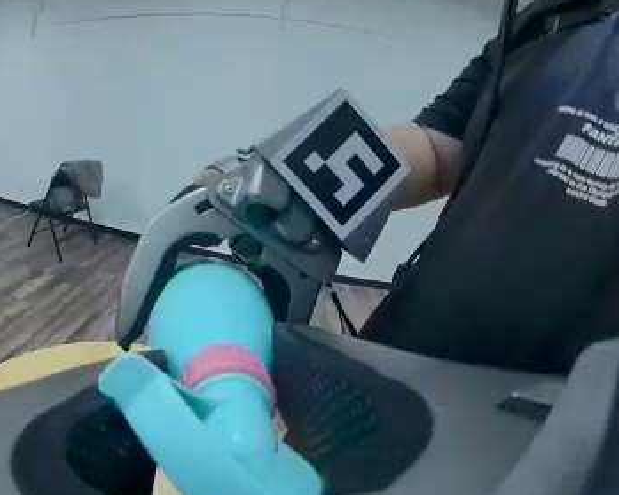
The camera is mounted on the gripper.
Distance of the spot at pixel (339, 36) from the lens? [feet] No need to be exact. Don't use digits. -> Six feet.
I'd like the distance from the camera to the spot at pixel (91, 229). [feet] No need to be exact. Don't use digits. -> Seven feet.
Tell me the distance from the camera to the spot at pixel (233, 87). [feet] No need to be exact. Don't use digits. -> Seven feet.
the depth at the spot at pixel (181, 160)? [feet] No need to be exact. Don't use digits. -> Seven feet.
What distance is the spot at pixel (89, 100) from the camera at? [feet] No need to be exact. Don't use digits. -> Six feet.
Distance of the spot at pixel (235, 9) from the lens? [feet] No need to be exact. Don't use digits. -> Six feet.
